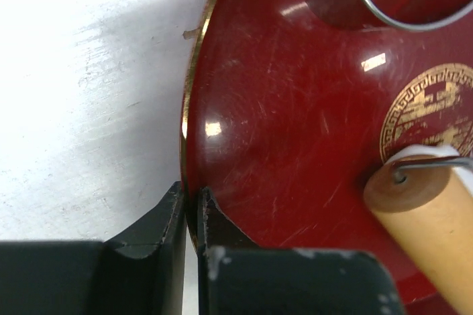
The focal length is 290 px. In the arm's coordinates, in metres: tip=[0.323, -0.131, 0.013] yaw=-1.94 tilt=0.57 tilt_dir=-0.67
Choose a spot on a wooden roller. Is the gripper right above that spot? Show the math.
Wooden roller: pixel (431, 216)
Spot straight below the gripper: (193, 189)
Gap right in the image ≈ 0.102 m
Gap up in the image ≈ -0.001 m
Image right, in the arm's axes = (cos(yaw), sin(yaw)) = (cos(-1.94), sin(-1.94)) = (-0.361, -0.933)
Image up, in the arm's axes = (-sin(yaw), cos(yaw)) = (0.933, -0.361)
Move = gap right × image right + gap up × image up = 0.102 × (-0.361, -0.933) + (-0.001) × (0.933, -0.361) = (-0.038, -0.095) m
New position = tip + move = (0.323, -0.131) + (-0.038, -0.095) = (0.285, -0.226) m
Distance to move = √((-0.038)² + (-0.095)²) = 0.102 m
Lined up (within 0.02 m)? 0.102 ≥ 0.02, so no
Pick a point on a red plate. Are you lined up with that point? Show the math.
Red plate: pixel (319, 94)
Spot straight below the gripper: (193, 189)
Gap right in the image ≈ 0.062 m
Gap up in the image ≈ 0.049 m
Image right, in the arm's axes = (cos(yaw), sin(yaw)) = (cos(-1.94), sin(-1.94)) = (-0.361, -0.933)
Image up, in the arm's axes = (-sin(yaw), cos(yaw)) = (0.933, -0.361)
Move = gap right × image right + gap up × image up = 0.062 × (-0.361, -0.933) + 0.049 × (0.933, -0.361) = (0.023, -0.076) m
New position = tip + move = (0.323, -0.131) + (0.023, -0.076) = (0.346, -0.207) m
Distance to move = √(0.023² + (-0.076)²) = 0.079 m
Lined up (within 0.02 m)? 0.079 ≥ 0.02, so no
